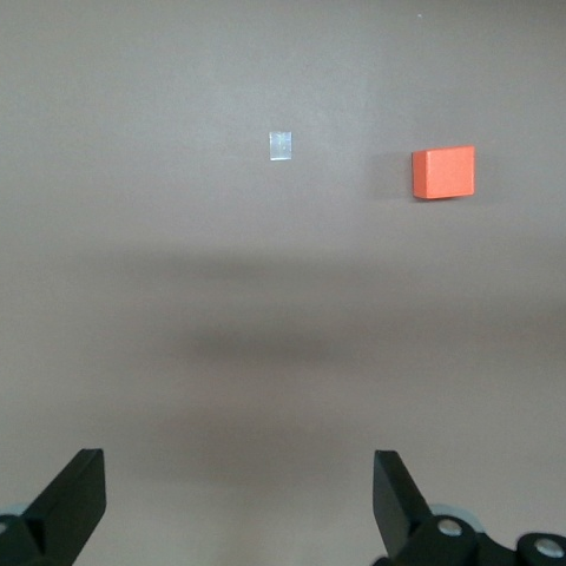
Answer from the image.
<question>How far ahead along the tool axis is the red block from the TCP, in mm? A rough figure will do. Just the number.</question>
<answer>321</answer>
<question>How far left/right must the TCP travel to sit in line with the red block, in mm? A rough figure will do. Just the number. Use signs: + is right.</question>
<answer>191</answer>
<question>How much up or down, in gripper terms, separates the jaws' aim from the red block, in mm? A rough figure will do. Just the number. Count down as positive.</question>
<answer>-156</answer>
